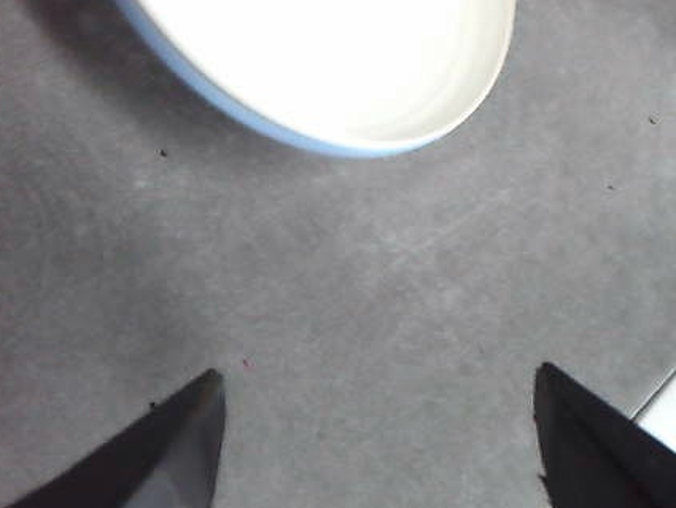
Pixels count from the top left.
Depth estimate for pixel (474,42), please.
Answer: 345 millimetres
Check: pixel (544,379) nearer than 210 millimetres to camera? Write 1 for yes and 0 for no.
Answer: 1
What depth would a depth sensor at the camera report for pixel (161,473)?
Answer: 97 millimetres
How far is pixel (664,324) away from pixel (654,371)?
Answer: 35 millimetres
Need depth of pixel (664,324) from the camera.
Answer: 443 millimetres
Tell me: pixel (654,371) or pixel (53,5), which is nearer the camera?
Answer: Pixel (53,5)
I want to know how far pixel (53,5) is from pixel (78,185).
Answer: 101 millimetres
